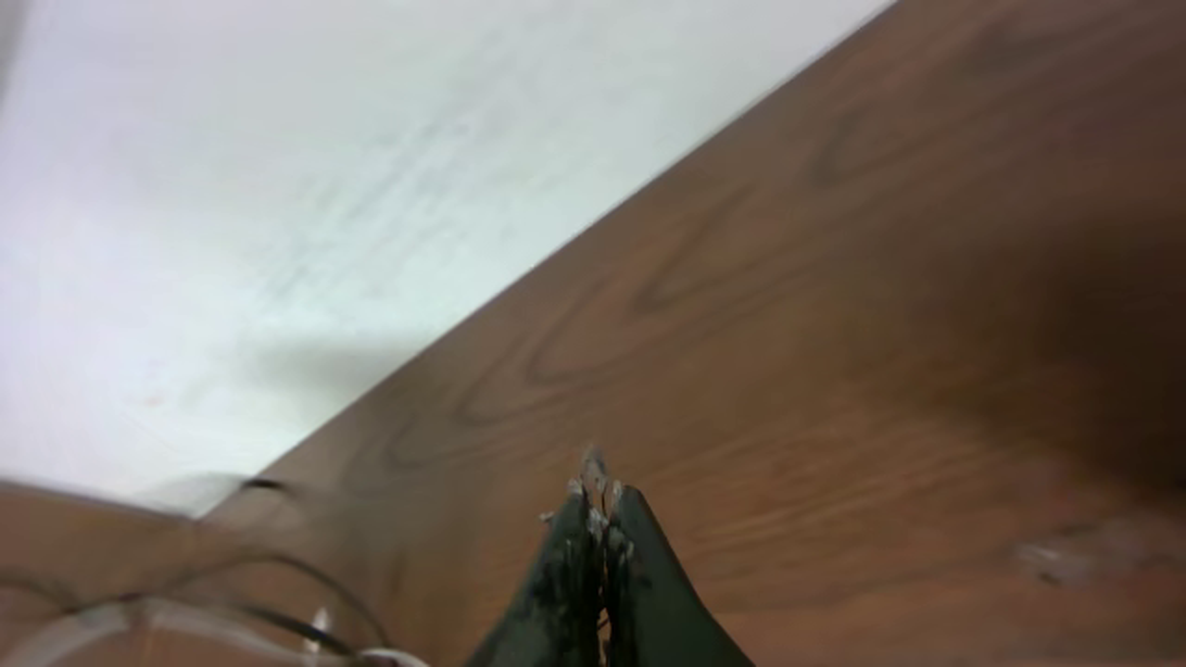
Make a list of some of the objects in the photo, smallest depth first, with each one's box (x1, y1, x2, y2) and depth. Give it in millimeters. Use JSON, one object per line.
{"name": "black cable", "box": [224, 602, 356, 656], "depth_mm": 585}
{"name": "white cable", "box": [0, 600, 428, 667], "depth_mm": 796}

